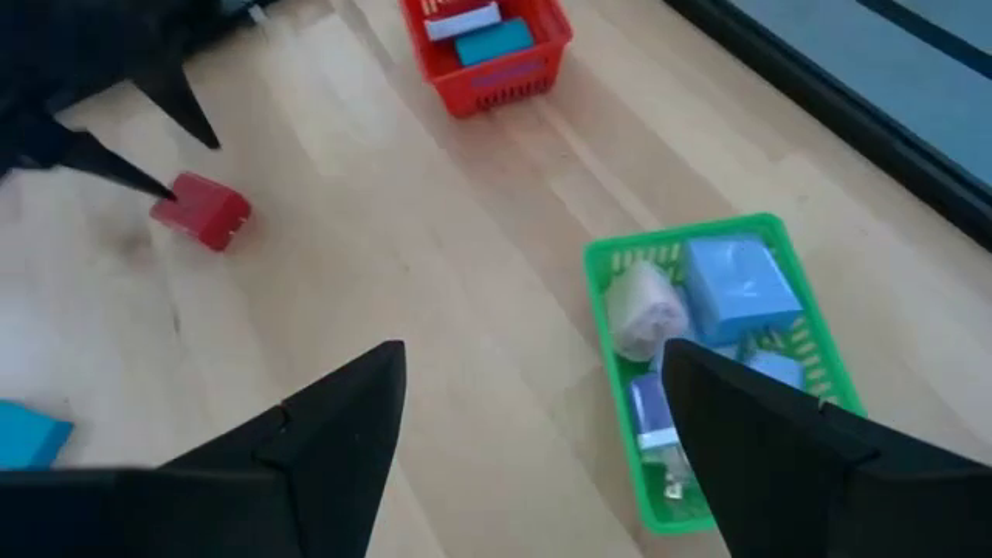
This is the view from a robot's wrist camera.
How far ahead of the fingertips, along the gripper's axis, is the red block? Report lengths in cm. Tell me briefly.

I'd say 27.3 centimetres.

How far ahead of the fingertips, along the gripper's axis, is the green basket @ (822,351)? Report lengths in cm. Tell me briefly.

I'd say 13.0 centimetres.

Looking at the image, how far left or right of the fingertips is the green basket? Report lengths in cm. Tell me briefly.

15.7 centimetres to the right.

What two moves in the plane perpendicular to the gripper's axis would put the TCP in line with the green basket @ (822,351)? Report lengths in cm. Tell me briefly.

It's 15.7 centimetres to the right and 7.0 centimetres down.

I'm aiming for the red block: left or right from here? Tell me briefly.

Looks like left.

